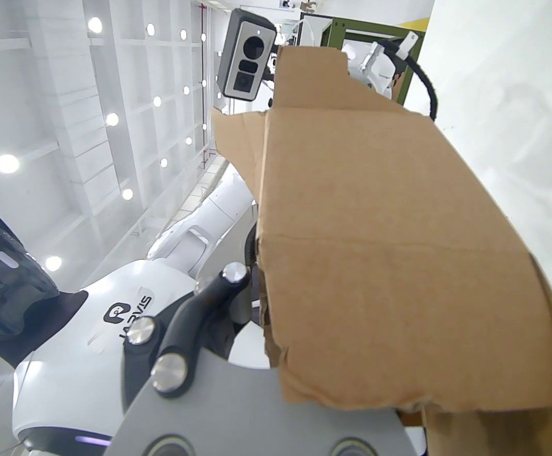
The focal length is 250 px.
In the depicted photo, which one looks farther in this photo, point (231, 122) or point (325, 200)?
point (231, 122)

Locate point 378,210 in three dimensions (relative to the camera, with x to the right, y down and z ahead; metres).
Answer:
(0.030, -0.005, 0.073)

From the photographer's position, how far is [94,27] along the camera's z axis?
12.558ft

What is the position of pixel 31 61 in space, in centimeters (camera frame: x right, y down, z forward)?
(-384.2, -257.0, 322.0)

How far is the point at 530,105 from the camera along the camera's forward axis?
271mm

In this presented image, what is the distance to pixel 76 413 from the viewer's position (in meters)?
0.276

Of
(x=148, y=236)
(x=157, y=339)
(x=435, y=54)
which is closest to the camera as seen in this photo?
(x=157, y=339)

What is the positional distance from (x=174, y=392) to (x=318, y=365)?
32 mm

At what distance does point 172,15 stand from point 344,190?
26.531 feet

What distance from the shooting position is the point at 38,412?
273 mm

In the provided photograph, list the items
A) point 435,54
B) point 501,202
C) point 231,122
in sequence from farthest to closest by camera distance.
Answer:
1. point 435,54
2. point 501,202
3. point 231,122

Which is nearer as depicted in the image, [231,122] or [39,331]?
[231,122]

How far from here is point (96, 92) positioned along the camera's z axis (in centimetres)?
416.0

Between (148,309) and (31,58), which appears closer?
(148,309)

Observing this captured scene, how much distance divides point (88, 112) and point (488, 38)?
18.550 feet

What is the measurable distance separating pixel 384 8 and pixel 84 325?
2.946 meters

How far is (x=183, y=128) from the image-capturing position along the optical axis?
689.8 centimetres

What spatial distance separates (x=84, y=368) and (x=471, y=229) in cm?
40.4

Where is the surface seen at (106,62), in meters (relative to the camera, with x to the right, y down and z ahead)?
(-3.320, -3.186, 4.223)

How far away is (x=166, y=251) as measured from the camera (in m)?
0.551

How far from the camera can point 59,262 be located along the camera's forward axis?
13.490 feet

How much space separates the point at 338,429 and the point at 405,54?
0.915 ft

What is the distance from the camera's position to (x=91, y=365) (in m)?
0.297
